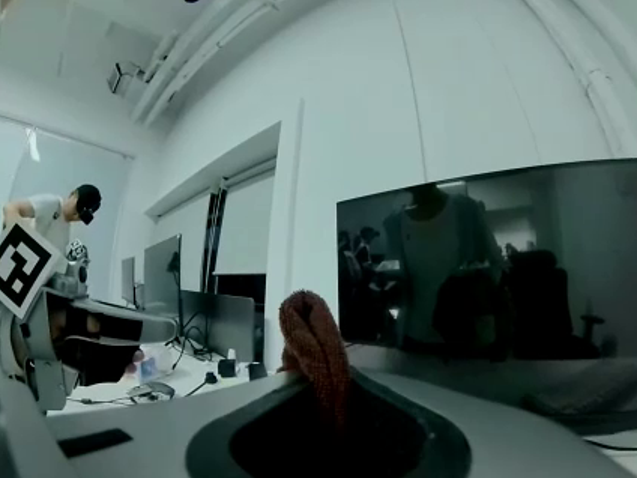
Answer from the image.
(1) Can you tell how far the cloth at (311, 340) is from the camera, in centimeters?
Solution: About 7cm from the camera.
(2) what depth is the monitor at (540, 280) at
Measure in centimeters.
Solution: 24cm from the camera.
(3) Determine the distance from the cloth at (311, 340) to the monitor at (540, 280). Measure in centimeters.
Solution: They're about 31cm apart.
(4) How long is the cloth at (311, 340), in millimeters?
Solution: It's 45mm long.
